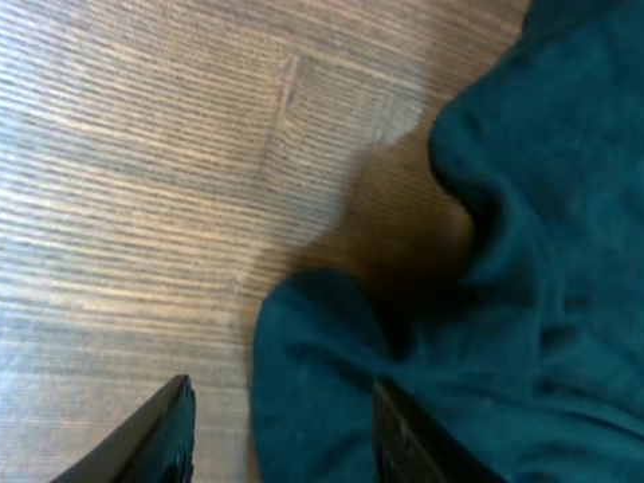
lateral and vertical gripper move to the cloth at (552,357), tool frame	Right 12.0 cm, then down 5.9 cm.
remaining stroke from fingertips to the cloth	8.0 cm.
